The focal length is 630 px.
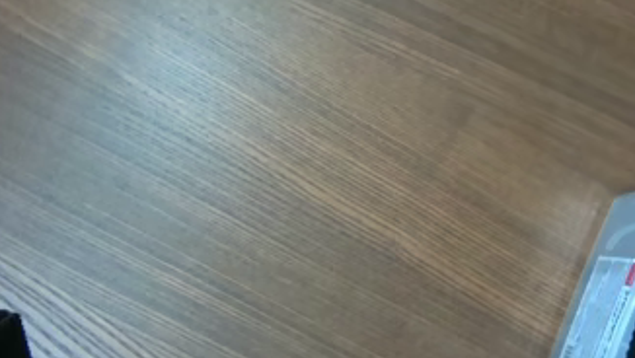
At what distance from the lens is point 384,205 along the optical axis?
386 mm

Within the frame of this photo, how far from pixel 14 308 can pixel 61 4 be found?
0.189 m

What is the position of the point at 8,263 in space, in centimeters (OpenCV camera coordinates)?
(-18.6, 5.0, 39.1)

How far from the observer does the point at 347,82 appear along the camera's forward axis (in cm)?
39.0

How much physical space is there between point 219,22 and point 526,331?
0.266 metres

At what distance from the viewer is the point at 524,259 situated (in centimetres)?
38.2

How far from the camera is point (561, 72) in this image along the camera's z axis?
1.269 feet

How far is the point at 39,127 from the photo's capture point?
39.5 centimetres

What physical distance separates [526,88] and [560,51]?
0.032 m

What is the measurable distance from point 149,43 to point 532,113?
0.244 metres

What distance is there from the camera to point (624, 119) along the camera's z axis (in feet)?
1.261

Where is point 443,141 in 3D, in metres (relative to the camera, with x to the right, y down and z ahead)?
(0.077, -0.024, 0.387)

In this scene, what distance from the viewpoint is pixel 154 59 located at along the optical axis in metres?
0.395

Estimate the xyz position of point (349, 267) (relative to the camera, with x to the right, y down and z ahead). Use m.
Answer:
(0.020, 0.052, 0.385)

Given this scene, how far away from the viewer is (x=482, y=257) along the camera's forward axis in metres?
0.383

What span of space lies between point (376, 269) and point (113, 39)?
217 millimetres

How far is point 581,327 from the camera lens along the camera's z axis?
0.348 metres

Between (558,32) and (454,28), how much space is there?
0.215 feet
